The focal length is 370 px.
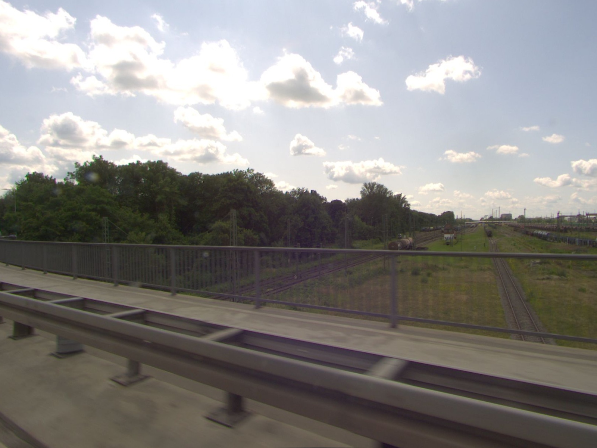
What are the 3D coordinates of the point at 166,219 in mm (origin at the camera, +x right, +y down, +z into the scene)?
(-24481, -756, 70136)

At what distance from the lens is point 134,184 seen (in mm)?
80038

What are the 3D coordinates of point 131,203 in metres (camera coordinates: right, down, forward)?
(-33.42, -3.89, 75.70)

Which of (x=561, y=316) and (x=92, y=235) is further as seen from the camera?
(x=92, y=235)

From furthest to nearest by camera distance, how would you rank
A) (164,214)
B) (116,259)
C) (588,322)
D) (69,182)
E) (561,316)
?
(164,214) → (69,182) → (561,316) → (588,322) → (116,259)

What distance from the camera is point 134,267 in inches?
337

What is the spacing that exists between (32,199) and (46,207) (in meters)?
5.02

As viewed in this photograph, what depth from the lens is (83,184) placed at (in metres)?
64.3

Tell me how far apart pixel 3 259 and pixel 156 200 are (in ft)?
207

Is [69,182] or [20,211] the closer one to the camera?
[20,211]

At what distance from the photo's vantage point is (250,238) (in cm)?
7010

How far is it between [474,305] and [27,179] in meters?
74.5

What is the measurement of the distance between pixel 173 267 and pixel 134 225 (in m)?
64.9

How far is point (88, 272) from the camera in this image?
10021 mm

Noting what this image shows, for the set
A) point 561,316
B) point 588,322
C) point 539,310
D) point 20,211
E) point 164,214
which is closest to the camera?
point 588,322

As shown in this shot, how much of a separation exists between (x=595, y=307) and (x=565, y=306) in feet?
9.23

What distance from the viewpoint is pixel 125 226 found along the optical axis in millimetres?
63784

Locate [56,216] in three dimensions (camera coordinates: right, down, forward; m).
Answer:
(-34.43, -1.02, 54.42)

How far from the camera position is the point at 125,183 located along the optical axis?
81.3 meters

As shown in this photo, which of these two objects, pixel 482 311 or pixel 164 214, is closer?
pixel 482 311

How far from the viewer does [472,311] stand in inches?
1527

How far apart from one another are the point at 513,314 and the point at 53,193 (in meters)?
68.3

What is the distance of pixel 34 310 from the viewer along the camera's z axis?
414cm
